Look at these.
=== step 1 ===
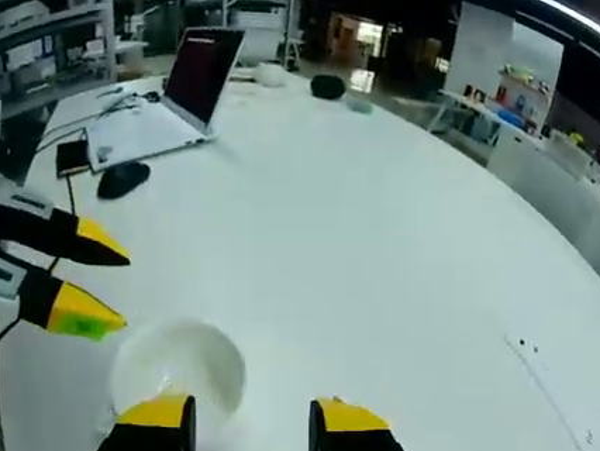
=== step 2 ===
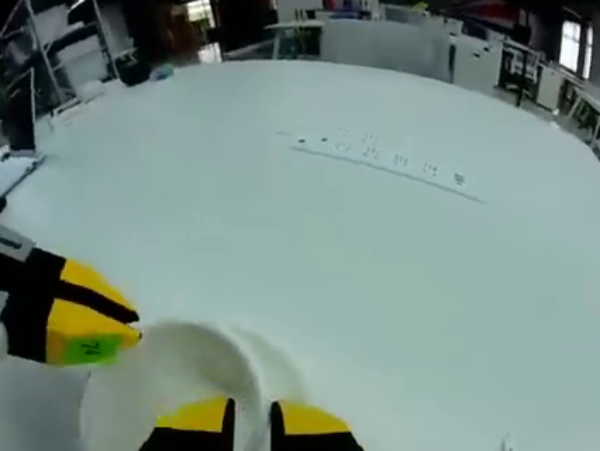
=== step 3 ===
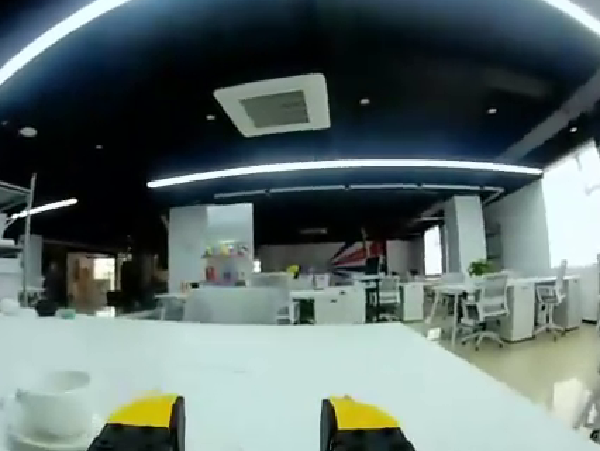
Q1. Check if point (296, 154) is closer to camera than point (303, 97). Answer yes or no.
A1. No

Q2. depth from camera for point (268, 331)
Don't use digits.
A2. Ninety-five centimetres

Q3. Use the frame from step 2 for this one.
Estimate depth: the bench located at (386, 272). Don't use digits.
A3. Twenty-five centimetres

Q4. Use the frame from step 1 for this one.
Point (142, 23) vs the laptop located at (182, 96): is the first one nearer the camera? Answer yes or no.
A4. No

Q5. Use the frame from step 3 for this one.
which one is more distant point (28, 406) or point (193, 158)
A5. Point (193, 158)

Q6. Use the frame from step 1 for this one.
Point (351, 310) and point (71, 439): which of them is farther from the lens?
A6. Point (351, 310)

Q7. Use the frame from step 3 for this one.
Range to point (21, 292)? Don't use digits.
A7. One hundred eighty-eight centimetres

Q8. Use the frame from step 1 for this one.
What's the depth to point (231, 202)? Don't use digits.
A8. Forty-four centimetres

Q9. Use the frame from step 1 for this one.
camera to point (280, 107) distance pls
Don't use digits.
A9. Eighty-seven centimetres

